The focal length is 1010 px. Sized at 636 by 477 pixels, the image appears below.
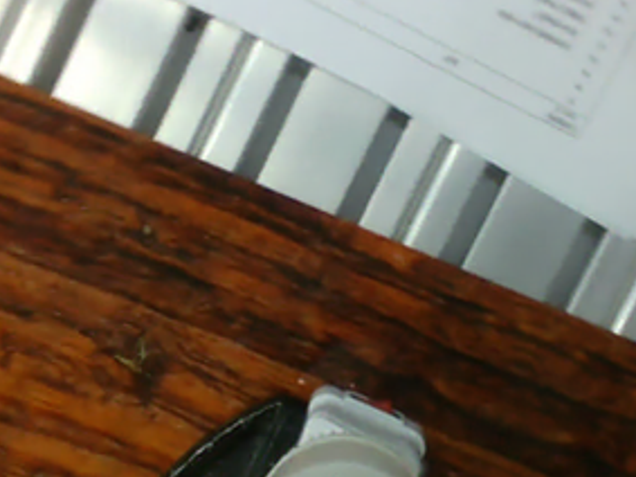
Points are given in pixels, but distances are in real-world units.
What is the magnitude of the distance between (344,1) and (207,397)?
0.147m

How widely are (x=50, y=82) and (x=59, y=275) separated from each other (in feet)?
0.225

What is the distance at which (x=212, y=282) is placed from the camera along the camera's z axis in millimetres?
361

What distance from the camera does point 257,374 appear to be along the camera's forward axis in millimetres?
361

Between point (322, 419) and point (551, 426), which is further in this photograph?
point (551, 426)

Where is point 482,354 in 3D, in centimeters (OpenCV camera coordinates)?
(5.8, 4.1, 35.5)

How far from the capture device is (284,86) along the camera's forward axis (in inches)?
14.12

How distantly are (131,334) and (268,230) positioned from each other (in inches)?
2.43

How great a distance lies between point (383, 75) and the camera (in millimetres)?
353

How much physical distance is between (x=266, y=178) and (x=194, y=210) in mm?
28

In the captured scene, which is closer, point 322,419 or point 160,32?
point 322,419

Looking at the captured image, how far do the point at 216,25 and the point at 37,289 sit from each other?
11.3 centimetres

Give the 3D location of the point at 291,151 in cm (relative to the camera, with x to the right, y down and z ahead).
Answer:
(-1.0, -3.1, 35.9)

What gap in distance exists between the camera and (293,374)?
360 millimetres

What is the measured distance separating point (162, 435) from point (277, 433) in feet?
0.159

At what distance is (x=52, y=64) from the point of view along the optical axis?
36.4 cm

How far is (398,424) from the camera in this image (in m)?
0.338

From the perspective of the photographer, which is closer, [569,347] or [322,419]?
[322,419]

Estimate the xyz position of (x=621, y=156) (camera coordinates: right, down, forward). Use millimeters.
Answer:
(104, -28, 349)

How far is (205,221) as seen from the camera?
1.182 feet

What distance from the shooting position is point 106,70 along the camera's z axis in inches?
14.26
